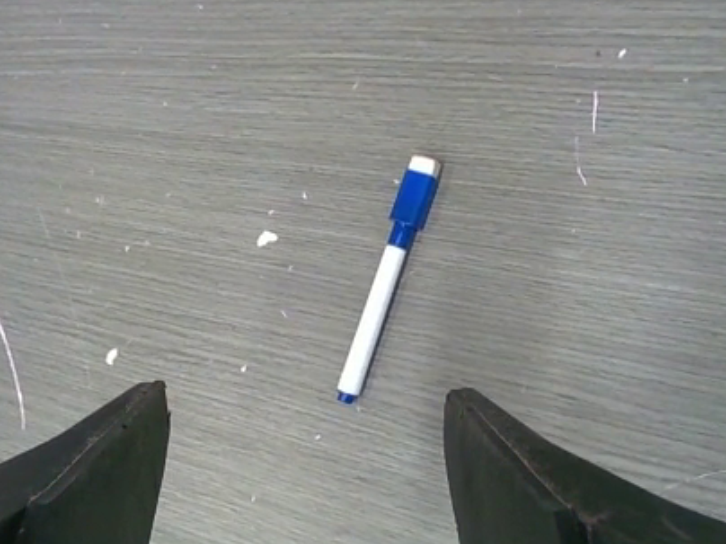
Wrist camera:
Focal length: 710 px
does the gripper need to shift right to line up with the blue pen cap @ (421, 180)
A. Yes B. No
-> A.
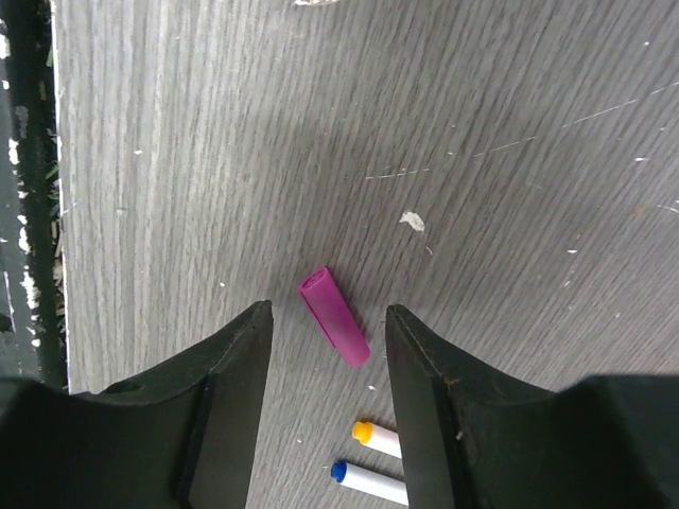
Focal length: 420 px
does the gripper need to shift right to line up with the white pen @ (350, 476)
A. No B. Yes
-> B.
